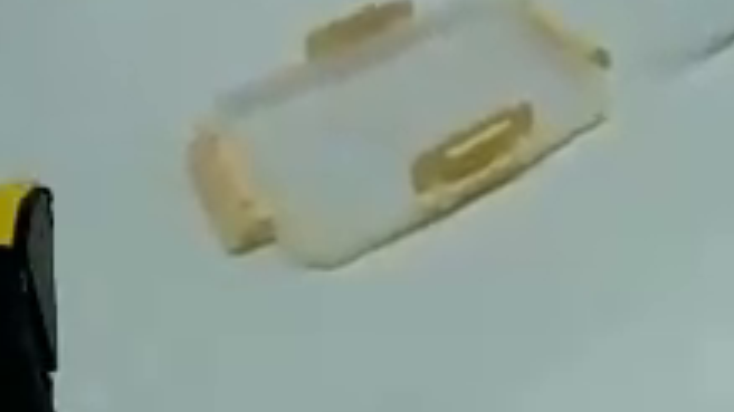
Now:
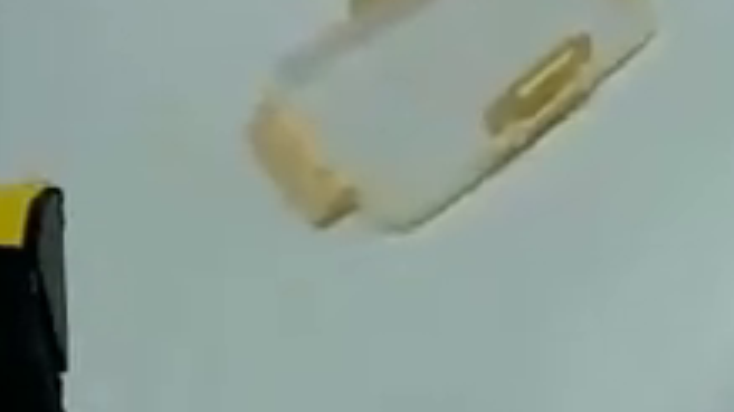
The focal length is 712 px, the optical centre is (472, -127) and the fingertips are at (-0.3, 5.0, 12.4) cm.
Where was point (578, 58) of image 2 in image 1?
[515, 129]
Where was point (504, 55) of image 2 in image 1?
[449, 117]
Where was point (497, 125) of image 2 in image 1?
[423, 183]
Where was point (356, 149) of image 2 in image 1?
[284, 186]
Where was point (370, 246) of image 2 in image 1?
[287, 279]
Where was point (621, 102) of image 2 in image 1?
[568, 174]
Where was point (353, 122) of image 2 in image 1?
[289, 161]
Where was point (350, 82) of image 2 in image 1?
[294, 122]
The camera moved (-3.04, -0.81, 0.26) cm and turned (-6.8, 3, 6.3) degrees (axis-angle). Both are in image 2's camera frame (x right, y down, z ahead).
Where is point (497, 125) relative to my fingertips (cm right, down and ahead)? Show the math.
In image 1: (423, 183)
Lens distortion: large, but it mostly cancels out here
Without the rotation = (423, 183) rotated by (6.8, -3, -6.3) degrees = (417, 93)
Parallax in x = 417 - 497 = -80 px
Pixels from centre = 417 - 472 = -55 px
Depth = (focal length * move right - pixels from centre * move ahead) / parallax = (712 * (-3.04) - (-55) * 0.26) / (-80) = (-2164.48 - (-14.3)) / (-80) = -2150.18 / (-80) = 26.9 cm
Right of the camera ≈ 1.0 cm
Down from the camera ≈ 10.0 cm
Offset = (right, down, depth) - fingertips = (1.0, 10.0, 26.9) - (-0.3, 5.0, 12.4) = (1.3, 5.0, 14.5) cm
If I closed now, would that point be between the fingertips? no
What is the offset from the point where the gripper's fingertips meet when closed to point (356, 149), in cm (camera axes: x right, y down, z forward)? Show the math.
In image 1: (284, 186)
Lens distortion: too large to triangulate
Depth by eye ≈ 28.6 cm
Right of the camera ≈ -4.9 cm
Down from the camera ≈ 11.8 cm
Offset = (right, down, depth) - fingertips = (-4.9, 11.8, 28.6) - (-0.3, 5.0, 12.4) = (-4.6, 6.8, 16.2) cm
If I closed now, would that point be between the fingertips? no
